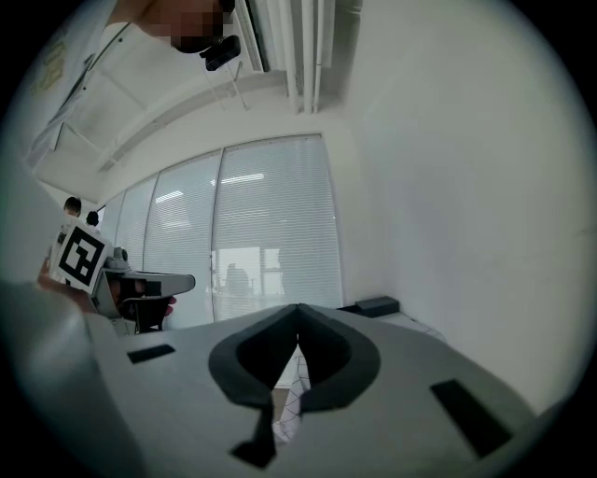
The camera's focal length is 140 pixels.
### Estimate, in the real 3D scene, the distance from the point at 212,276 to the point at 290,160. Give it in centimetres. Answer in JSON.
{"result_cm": 123.8}

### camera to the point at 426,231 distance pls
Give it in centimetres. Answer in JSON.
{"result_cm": 49.5}

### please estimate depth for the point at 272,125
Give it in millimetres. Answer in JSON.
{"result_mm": 1286}

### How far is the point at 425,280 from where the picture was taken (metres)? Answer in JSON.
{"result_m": 0.498}

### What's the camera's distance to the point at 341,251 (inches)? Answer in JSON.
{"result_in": 39.8}

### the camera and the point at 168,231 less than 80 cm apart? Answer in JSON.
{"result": false}

